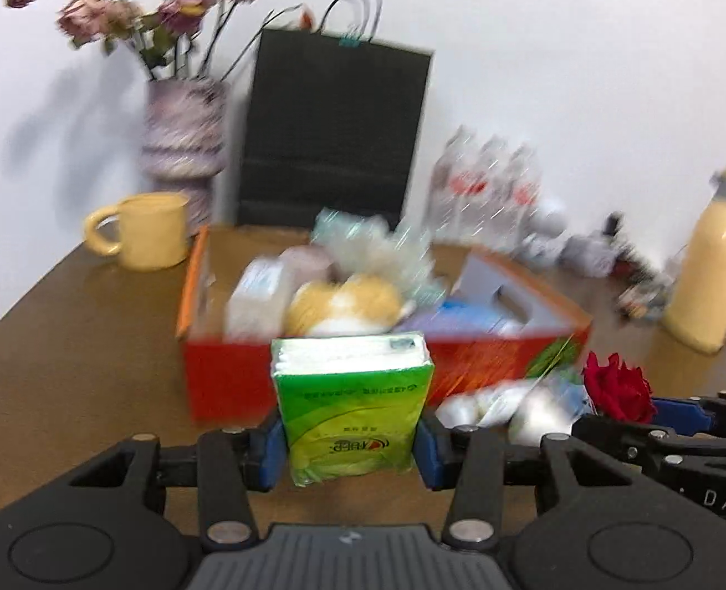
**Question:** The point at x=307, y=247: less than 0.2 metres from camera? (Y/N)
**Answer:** N

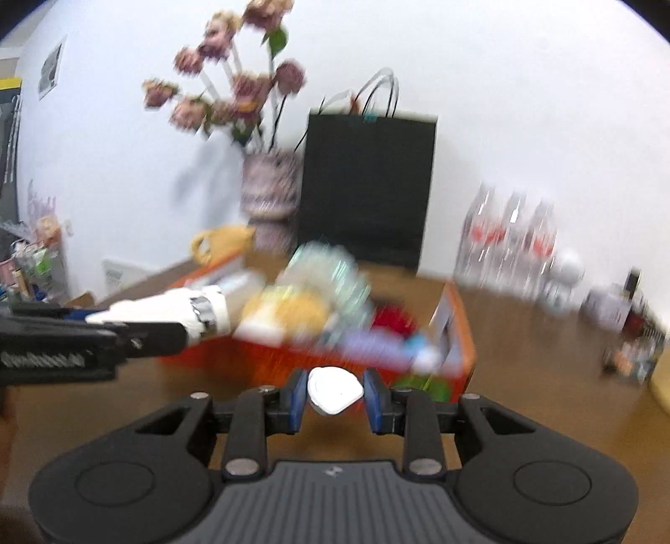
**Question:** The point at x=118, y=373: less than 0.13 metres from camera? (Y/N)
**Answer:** N

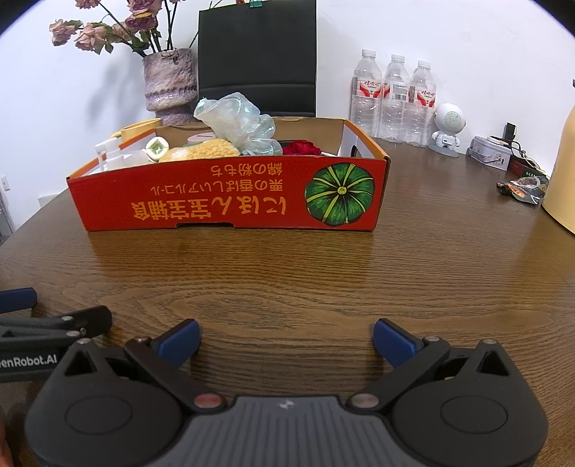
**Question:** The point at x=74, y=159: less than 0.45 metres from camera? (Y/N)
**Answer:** N

